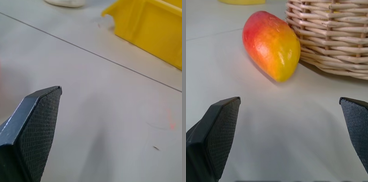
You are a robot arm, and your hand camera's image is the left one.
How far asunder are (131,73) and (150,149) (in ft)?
0.393

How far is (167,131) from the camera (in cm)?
18.4

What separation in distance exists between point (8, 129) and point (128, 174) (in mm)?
116

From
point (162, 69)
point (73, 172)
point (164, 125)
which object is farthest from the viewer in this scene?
point (162, 69)

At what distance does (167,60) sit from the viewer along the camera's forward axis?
0.279 metres

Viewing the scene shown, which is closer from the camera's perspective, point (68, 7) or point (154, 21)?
point (154, 21)

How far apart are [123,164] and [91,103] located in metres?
0.070

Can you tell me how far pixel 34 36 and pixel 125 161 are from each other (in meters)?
0.216

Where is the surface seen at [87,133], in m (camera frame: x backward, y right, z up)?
(-0.168, -0.003, -0.039)

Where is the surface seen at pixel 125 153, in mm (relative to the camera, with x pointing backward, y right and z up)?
(-160, 31, -56)

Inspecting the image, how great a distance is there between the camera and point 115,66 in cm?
26.0

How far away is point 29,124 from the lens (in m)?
0.066

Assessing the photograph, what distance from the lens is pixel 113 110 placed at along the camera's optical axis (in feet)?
0.633

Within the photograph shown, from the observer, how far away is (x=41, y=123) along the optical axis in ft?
0.249

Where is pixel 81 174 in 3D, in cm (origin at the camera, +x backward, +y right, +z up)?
(-14.0, -0.7, -6.4)

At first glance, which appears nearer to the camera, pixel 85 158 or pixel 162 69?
pixel 85 158

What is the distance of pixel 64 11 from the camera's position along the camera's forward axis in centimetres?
35.7

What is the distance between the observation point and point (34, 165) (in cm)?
6.9

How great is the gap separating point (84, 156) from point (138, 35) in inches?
8.25

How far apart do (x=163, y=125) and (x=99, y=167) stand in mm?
87

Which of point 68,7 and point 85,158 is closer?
point 85,158

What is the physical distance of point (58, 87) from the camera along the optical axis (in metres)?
0.103

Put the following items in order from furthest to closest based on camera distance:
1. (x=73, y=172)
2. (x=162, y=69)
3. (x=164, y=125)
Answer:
1. (x=162, y=69)
2. (x=164, y=125)
3. (x=73, y=172)
